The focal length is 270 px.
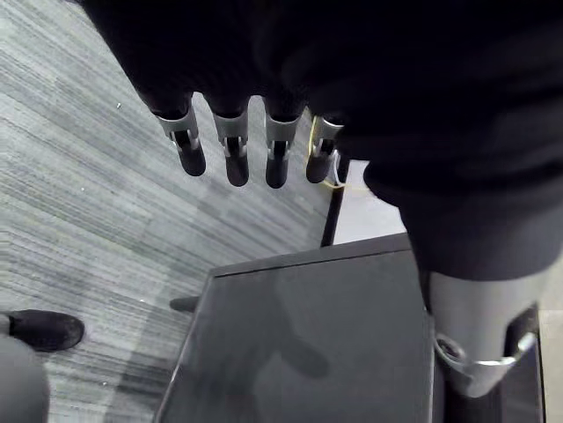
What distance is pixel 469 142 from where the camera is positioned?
0.148 ft

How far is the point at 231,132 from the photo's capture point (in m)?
0.137

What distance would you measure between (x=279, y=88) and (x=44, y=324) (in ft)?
2.041

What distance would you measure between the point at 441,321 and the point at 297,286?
0.743 feet

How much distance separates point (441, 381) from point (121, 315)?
0.615 metres

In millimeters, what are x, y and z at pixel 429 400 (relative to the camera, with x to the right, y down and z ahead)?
(83, 107, 156)

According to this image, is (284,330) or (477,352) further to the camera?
(284,330)

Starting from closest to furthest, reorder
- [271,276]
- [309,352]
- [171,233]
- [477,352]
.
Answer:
[477,352]
[309,352]
[271,276]
[171,233]

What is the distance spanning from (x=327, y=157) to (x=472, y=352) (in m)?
0.115

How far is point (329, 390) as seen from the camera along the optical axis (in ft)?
0.688

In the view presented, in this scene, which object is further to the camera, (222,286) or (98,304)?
(98,304)

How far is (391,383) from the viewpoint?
0.581ft

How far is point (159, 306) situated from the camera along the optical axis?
61.3 cm

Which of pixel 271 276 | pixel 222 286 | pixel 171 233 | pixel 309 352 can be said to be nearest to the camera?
pixel 309 352

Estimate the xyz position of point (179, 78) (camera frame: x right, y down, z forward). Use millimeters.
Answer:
(-31, -39, 76)

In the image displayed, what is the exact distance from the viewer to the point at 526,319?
64 millimetres

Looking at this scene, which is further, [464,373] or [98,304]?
[98,304]

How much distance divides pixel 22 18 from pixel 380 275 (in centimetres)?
87.8

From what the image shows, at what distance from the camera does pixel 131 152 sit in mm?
638

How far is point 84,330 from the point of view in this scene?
0.525 m

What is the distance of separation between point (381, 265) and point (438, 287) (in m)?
0.160

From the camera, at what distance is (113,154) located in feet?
2.020

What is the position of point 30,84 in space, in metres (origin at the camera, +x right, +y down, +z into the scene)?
(-0.541, -0.280, 0.549)
